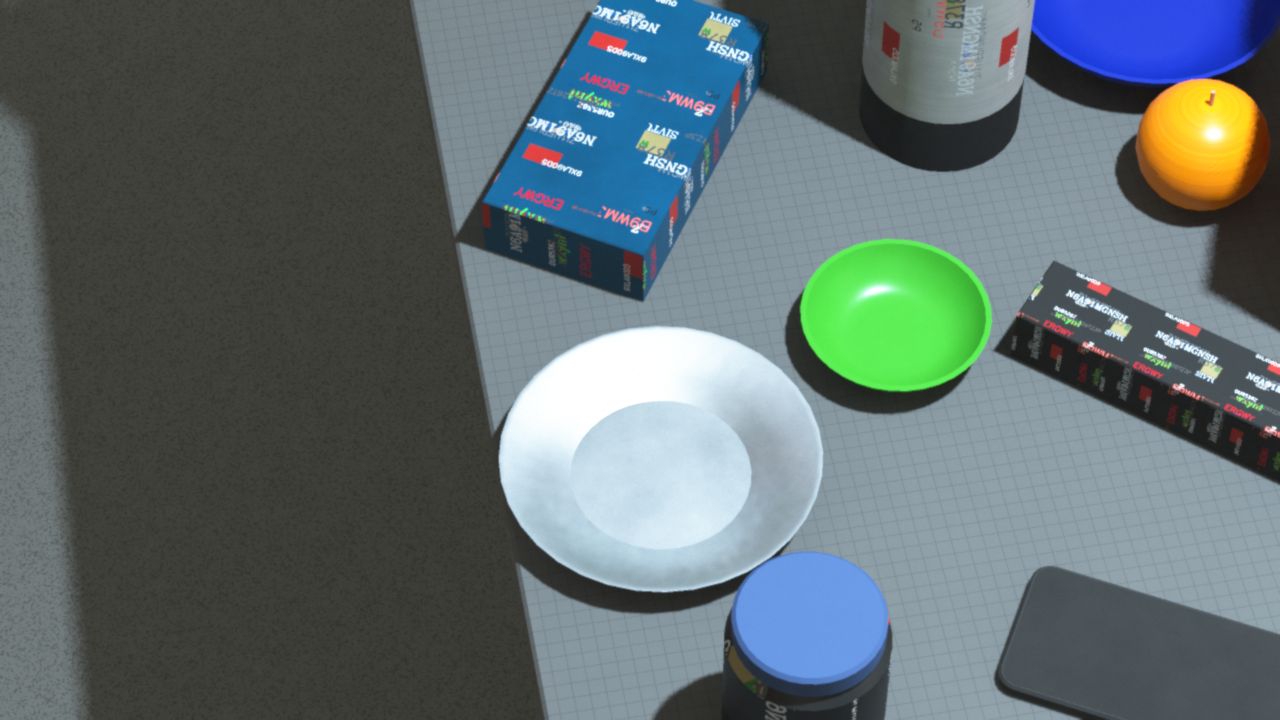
Does the spot at column 1, row 708 fall at a range of less than 5.6 meters from the camera? (Y/N)
Answer:
Y
Does the spot at column 46, row 222 fall at a range of less than 1.2 meters from the camera? (Y/N)
Answer:
N
Does the spot at column 276, row 414 fall at a range of less than 3.9 meters from the camera? (Y/N)
Answer:
Y
Does the box located at column 626, row 141 fall at a range of less than 1 meter from the camera? (Y/N)
Answer:
N
Does the jar located at column 807, row 643 fall at a range of less than 1 meter from the camera? (Y/N)
Answer:
N
Does the bowl located at column 896, row 315 fall at a range of less than 4 meters from the camera? (Y/N)
Answer:
Y
Camera-to-plate located at column 660, row 459 range (m)? Round it.
Answer:
about 1.7 meters
From this vantage point, how far off is the spot at column 702, row 226 (m)? Round it.
Answer:
about 1.8 meters
